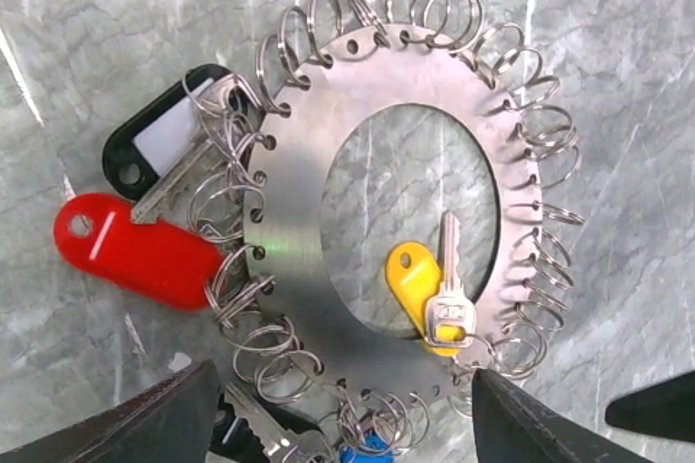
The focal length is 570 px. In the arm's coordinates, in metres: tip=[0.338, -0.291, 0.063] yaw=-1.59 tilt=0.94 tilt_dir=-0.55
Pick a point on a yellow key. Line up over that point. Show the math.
Yellow key: pixel (413, 271)
Going straight down, the gripper lands at: (268, 350)
Error right in the picture ~ 0.058 m
Error up in the picture ~ 0.025 m
Picture right, in the arm's axes = (cos(yaw), sin(yaw)) = (cos(-1.59), sin(-1.59)) = (-0.019, -1.000)
Picture up, in the arm's axes = (-sin(yaw), cos(yaw)) = (1.000, -0.019)
Move = error right * picture right + error up * picture up = 0.058 * (-0.019, -1.000) + 0.025 * (1.000, -0.019) = (0.024, -0.058) m
Goal = tip + move = (0.338, -0.291) + (0.024, -0.058) = (0.362, -0.349) m
Distance to move = sqrt(0.024**2 + (-0.058)**2) = 0.063 m
Lined up to begin with (within 0.02 m)? 0.063 >= 0.02, so no
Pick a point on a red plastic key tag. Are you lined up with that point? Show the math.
Red plastic key tag: pixel (158, 262)
Going straight down, the gripper lands at: (268, 350)
Error right in the picture ~ -0.036 m
Error up in the picture ~ 0.029 m
Picture right, in the arm's axes = (cos(yaw), sin(yaw)) = (cos(-1.59), sin(-1.59)) = (-0.019, -1.000)
Picture up, in the arm's axes = (-sin(yaw), cos(yaw)) = (1.000, -0.019)
Move = error right * picture right + error up * picture up = -0.036 * (-0.019, -1.000) + 0.029 * (1.000, -0.019) = (0.030, 0.035) m
Goal = tip + move = (0.338, -0.291) + (0.030, 0.035) = (0.368, -0.256) m
Distance to move = sqrt(0.030**2 + 0.035**2) = 0.046 m
Lined up (within 0.02 m)? 0.046 >= 0.02, so no
